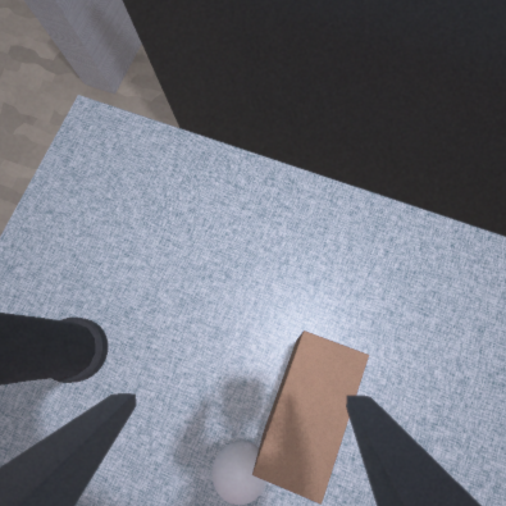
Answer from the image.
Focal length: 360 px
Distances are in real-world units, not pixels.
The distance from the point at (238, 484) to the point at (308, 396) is 7 inches.
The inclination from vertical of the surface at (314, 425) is 90°.
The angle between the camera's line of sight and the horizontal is 73°.
